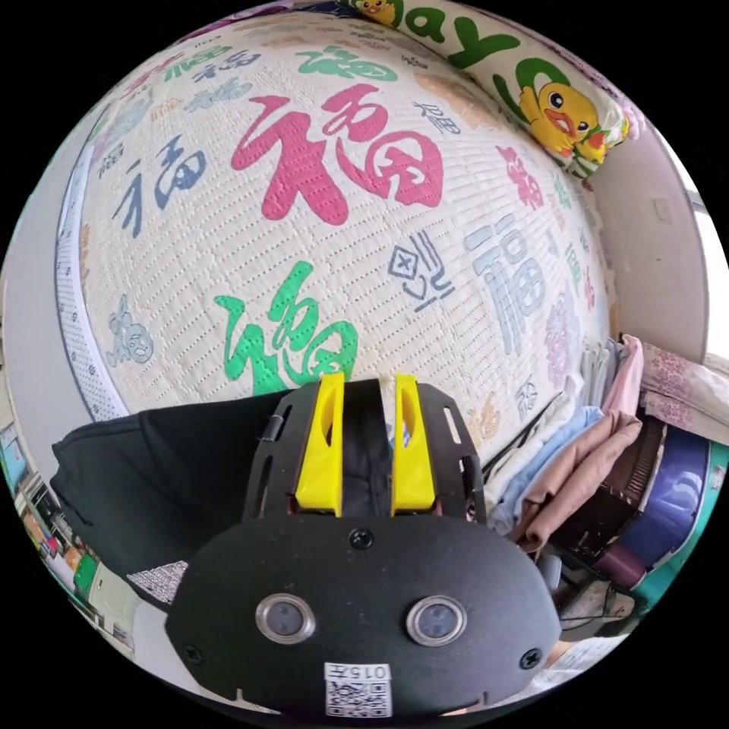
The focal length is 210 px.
Query: Give me the depth of the spot at pixel (426, 377).
Result: About 19.3 cm
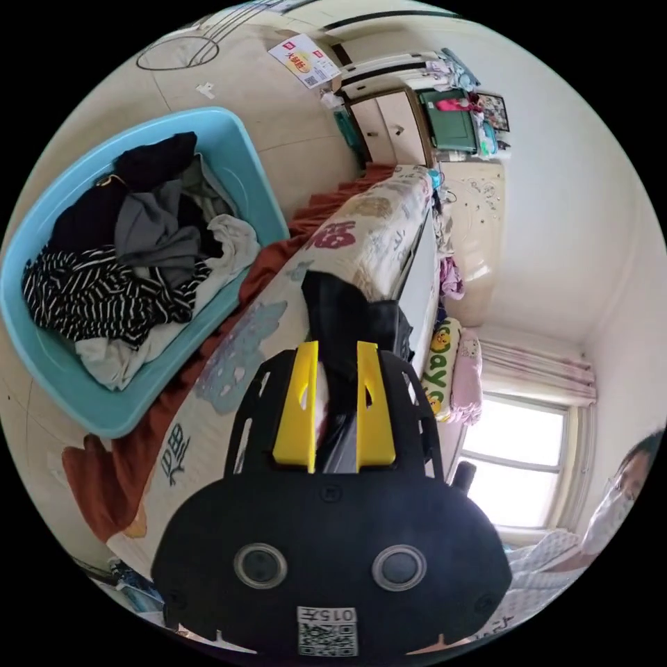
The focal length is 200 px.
Query: Give me the depth of the spot at pixel (465, 444).
Result: About 196.3 cm
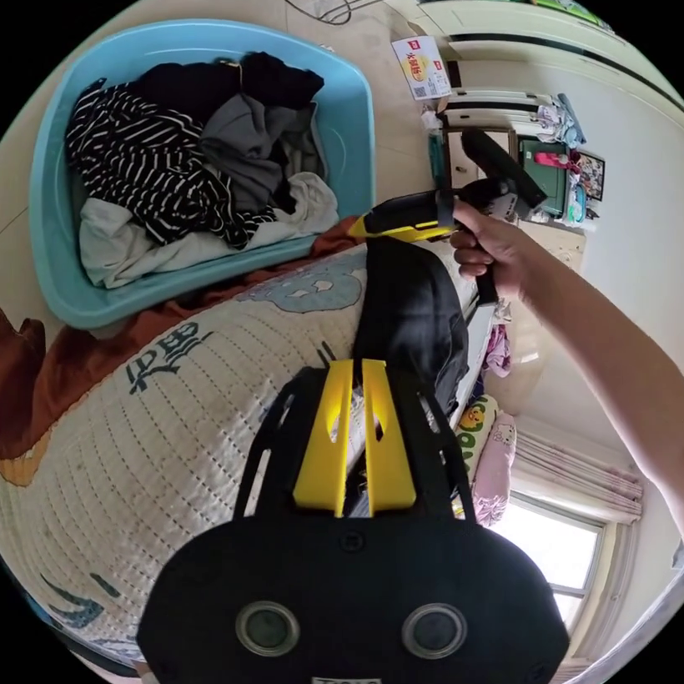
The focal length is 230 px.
Query: Give me the depth of the spot at pixel (343, 152).
Result: About 46.2 cm
